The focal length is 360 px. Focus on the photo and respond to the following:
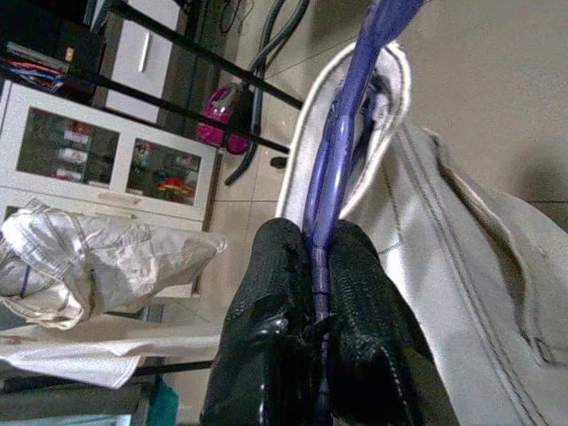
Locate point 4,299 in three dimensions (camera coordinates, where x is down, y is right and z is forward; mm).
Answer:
(188, -585, 749)

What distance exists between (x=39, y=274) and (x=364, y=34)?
88.2cm

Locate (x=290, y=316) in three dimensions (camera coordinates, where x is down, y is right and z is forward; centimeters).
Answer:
(1.8, 0.1, 6.1)

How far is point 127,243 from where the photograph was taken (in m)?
0.726

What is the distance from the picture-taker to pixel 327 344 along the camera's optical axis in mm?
64

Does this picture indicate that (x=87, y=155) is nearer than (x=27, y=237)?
No

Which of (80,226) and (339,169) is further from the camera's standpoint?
(80,226)

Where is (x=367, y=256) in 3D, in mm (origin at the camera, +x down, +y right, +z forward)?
(10, 18, 77)

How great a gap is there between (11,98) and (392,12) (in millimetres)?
1416

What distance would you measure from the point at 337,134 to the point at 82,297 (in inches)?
31.39

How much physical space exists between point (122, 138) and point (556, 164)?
128.6 centimetres

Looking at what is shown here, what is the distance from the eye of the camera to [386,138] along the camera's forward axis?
0.409ft

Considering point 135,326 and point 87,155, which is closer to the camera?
point 135,326

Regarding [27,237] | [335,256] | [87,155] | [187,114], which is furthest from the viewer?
[87,155]

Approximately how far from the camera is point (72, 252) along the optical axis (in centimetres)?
70.2

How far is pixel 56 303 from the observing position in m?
0.748

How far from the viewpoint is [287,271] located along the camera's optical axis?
0.230 feet

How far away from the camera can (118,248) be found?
724mm

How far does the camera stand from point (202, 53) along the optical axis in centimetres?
93.8

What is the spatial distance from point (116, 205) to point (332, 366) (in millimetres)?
1412

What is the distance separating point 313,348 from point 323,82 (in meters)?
0.094

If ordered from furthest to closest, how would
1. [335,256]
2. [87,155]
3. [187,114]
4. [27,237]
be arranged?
[87,155], [187,114], [27,237], [335,256]

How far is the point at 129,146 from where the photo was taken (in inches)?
52.33
